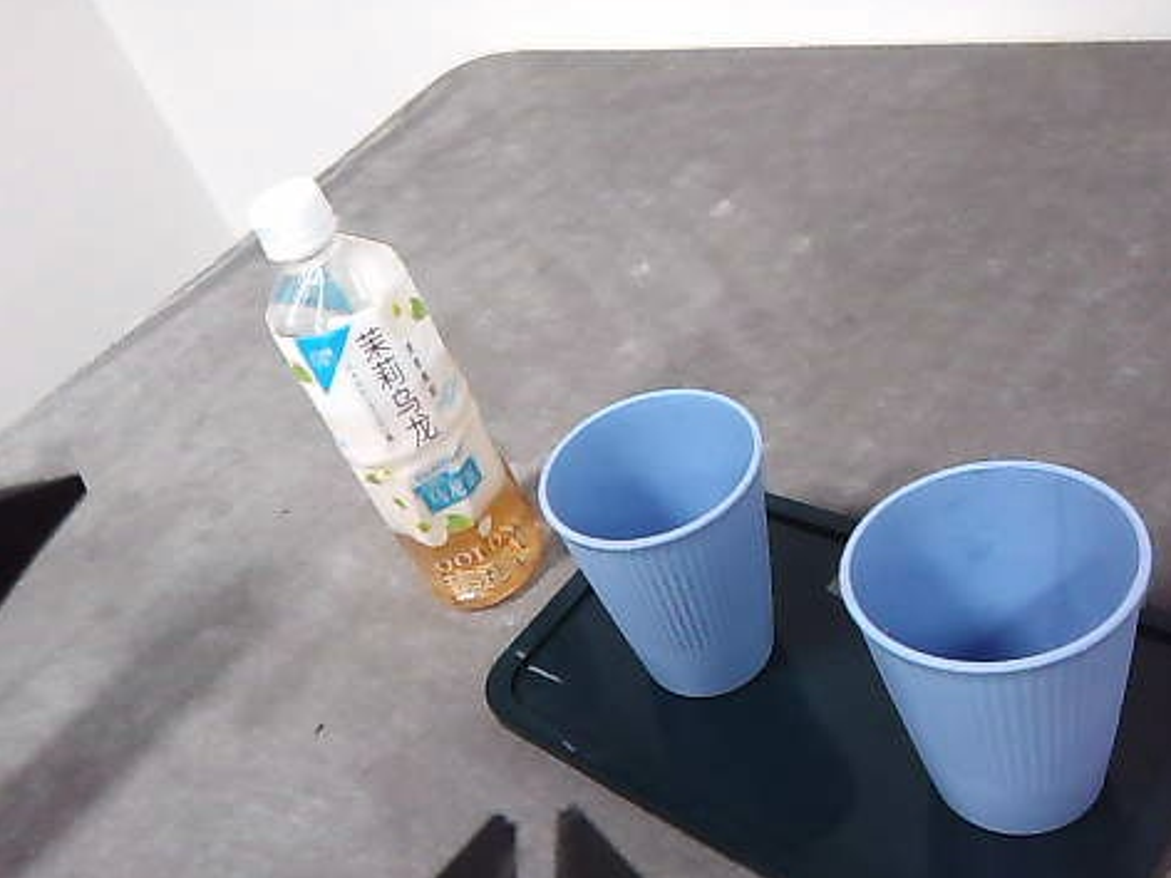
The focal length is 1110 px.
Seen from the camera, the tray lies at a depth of 16 in.
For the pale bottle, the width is 2 in.
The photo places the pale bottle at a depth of 18 in.
